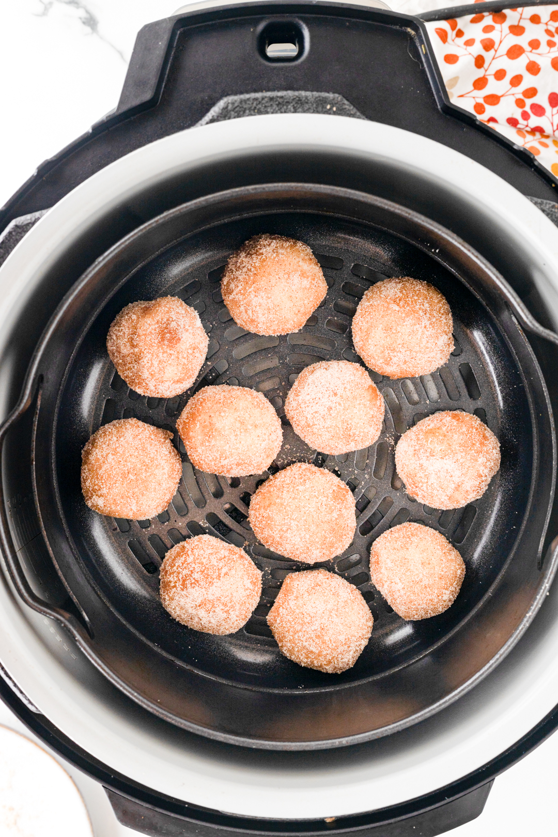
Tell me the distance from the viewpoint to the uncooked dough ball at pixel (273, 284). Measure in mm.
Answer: ~344 millimeters.
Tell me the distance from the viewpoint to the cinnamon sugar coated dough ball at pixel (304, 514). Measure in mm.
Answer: ~351 millimeters.
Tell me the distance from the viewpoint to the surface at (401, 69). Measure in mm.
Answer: ~300 millimeters.
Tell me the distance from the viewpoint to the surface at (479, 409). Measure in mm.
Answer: ~372 millimeters.
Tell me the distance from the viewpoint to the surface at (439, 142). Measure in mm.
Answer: ~299 millimeters.
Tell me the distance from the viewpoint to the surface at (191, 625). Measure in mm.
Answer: ~359 millimeters.
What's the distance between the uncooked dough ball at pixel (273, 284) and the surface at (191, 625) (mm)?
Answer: ~159 millimeters.
